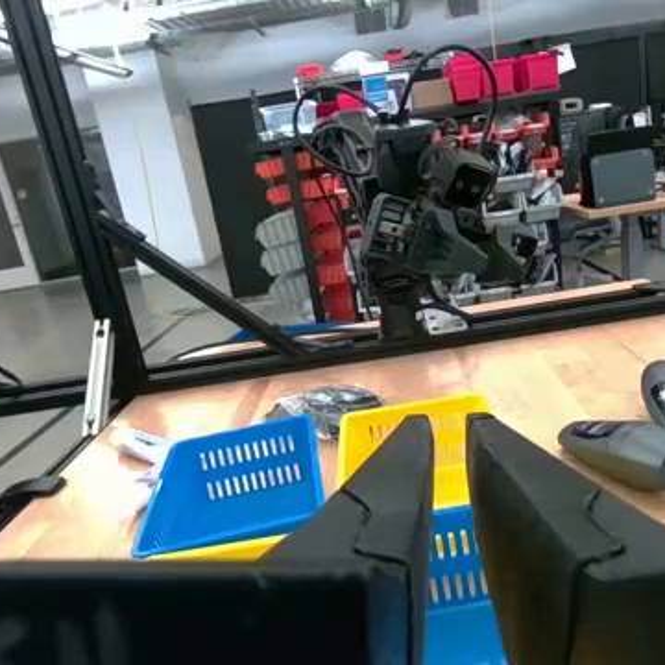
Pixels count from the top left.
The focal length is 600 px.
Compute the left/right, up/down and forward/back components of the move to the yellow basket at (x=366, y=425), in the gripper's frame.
2.9 centimetres left, then 18.0 centimetres down, then 33.0 centimetres forward

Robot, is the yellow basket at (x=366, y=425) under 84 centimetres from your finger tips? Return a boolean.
true

